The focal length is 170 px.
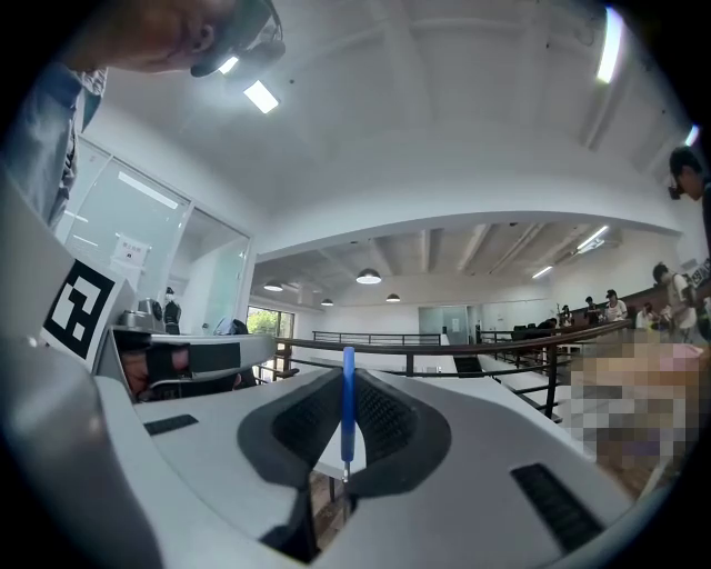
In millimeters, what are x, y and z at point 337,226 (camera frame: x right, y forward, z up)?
(-196, 1919, 717)

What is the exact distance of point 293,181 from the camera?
101.71 inches

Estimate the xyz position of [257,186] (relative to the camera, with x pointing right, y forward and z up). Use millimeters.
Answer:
(-1648, 2377, 1714)

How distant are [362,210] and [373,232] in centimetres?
30.8

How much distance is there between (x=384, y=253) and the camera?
5.52m

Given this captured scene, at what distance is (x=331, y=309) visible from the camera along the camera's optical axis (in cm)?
804.7

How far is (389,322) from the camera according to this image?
23.067 ft

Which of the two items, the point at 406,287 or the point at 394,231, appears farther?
the point at 406,287

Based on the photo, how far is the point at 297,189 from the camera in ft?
8.20

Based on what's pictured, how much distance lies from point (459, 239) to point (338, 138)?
4.19 metres

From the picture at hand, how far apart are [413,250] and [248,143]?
5.03 meters

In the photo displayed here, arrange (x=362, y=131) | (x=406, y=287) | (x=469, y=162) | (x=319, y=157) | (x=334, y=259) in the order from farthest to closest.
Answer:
(x=406, y=287)
(x=334, y=259)
(x=319, y=157)
(x=362, y=131)
(x=469, y=162)

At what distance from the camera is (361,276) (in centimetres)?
340.2

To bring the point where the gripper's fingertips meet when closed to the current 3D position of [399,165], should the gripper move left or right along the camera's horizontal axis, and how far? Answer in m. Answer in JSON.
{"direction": "right", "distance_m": 0.597}

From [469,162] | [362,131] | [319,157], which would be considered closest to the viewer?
[469,162]

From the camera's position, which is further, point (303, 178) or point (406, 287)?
point (406, 287)

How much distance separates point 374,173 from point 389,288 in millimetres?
5669

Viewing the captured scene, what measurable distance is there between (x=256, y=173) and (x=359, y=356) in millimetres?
7167

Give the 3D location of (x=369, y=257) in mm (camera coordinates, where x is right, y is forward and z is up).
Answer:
(539, 5656, 997)

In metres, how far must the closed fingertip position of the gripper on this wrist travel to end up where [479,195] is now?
2.05

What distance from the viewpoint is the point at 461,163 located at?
4.965 ft

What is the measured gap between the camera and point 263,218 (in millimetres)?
2493

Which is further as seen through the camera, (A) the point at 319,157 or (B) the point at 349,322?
(B) the point at 349,322

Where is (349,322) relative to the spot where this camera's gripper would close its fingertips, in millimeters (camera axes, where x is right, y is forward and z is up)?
(-190, 7508, -1638)

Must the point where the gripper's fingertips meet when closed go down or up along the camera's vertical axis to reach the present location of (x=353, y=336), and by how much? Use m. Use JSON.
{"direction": "down", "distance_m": 2.208}

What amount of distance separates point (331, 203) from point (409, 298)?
574.9cm

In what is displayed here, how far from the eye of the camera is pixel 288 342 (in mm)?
1844
